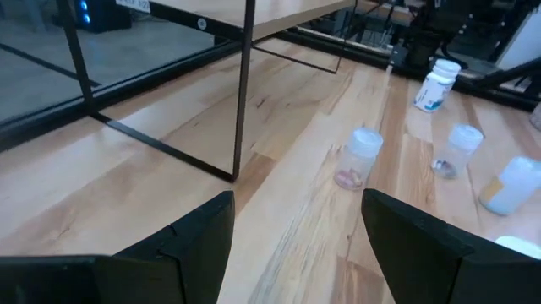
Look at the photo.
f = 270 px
- How long would a straight line from pixel (524, 191) to pixel (90, 32) be?
A. 3622mm
B. 2185mm
- A
- between pixel (90, 32) and pixel (374, 75) which is further from camera
A. pixel (90, 32)
B. pixel (374, 75)
- A
- Which is closer to the camera if you compare pixel (232, 61) and pixel (524, 191)?
A. pixel (524, 191)
B. pixel (232, 61)
- A
- Give an estimate of the distance between pixel (337, 116) and pixel (232, 61).
A. 152mm
B. 250mm
- B
- Find the depth of pixel (337, 116).
A. 429mm
B. 641mm
- A
